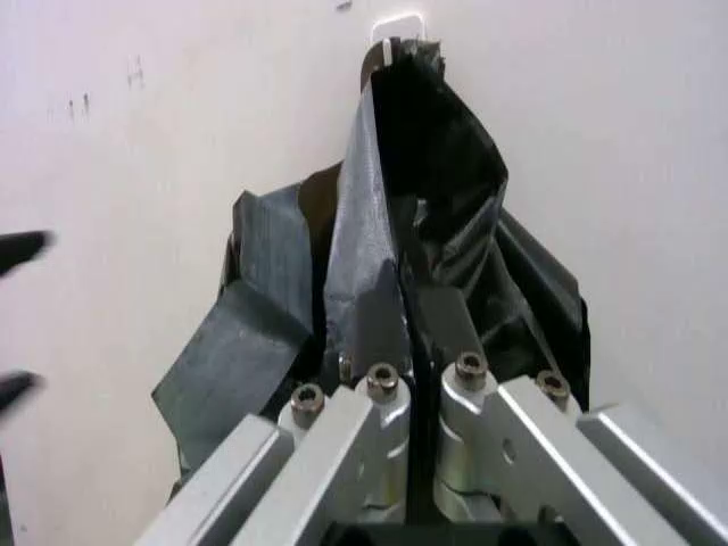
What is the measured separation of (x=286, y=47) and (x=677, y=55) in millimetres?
353

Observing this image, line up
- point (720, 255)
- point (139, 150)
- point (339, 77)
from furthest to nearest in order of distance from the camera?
point (139, 150), point (339, 77), point (720, 255)

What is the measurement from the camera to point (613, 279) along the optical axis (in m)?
0.31

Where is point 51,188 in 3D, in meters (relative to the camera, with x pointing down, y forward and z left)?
(-0.105, 0.589, 0.497)

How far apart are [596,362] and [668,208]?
0.352ft

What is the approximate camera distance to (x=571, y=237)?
0.32 meters

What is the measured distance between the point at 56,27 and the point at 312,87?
1.474ft

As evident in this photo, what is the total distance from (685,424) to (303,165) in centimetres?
39.1

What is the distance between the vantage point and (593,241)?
30.9 cm

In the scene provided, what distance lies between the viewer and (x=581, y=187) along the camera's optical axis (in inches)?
12.17

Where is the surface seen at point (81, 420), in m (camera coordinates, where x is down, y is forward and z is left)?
(0.182, 0.609, 0.465)

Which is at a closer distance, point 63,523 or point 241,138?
point 241,138

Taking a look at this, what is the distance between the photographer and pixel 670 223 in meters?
0.29

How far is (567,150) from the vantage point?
0.31 meters

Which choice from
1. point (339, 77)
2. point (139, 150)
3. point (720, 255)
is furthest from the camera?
point (139, 150)

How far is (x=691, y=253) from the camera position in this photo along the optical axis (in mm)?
285

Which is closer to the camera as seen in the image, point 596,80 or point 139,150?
point 596,80

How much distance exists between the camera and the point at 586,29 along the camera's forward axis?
299mm

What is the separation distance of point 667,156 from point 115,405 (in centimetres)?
72.1

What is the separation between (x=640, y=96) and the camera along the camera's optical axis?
0.947 ft

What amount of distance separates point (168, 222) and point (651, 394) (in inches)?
21.63

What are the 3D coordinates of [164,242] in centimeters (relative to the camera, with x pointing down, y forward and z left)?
(-3.3, 50.1, 26.7)

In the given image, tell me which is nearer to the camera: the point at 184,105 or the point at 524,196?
the point at 524,196
